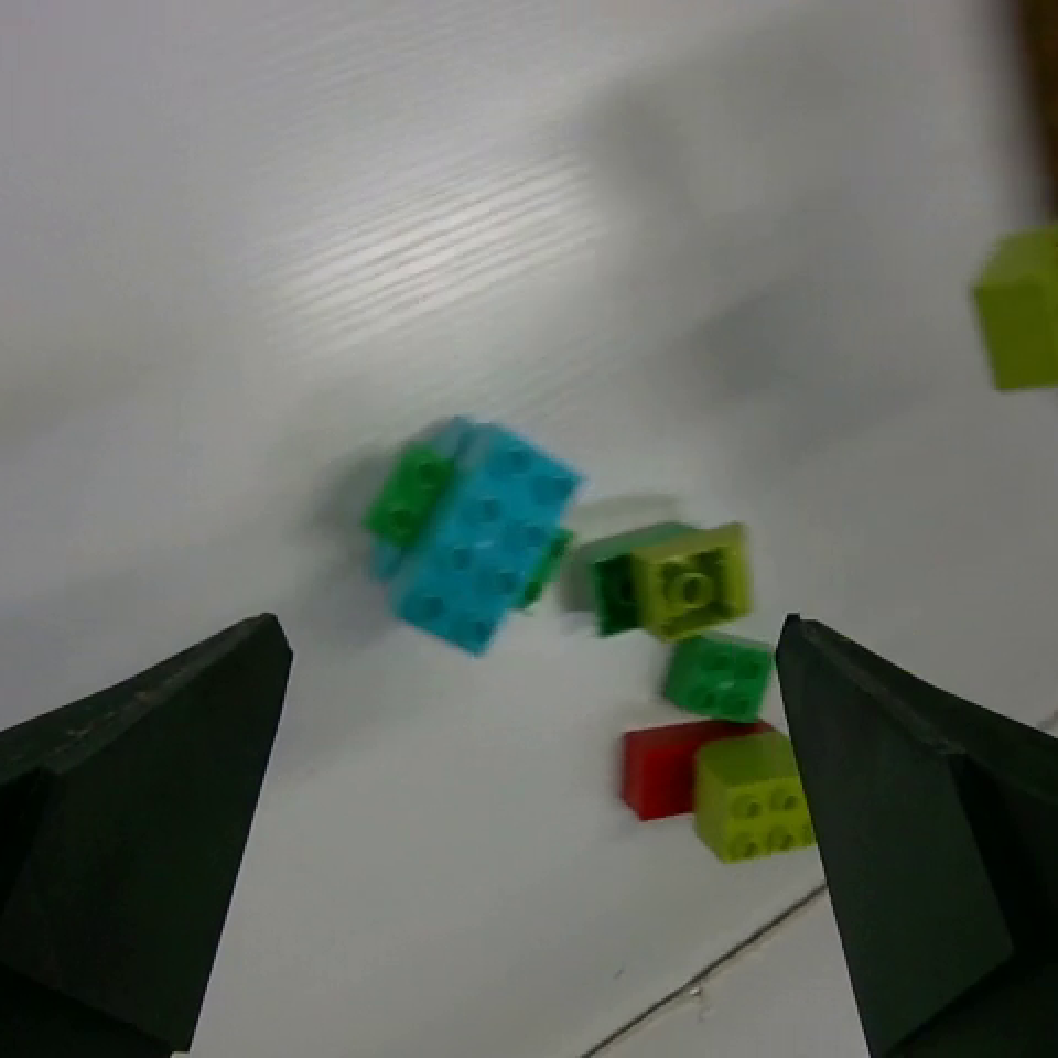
Question: Sliding the small green brick at (x=719, y=673) straight sideways out of the frame, which way is the shorter trip, right or left?
Answer: Right.

Question: Which half of the photo would a careless crop have to discard to lose the small green brick at (x=719, y=673), left or right?
Answer: Right.

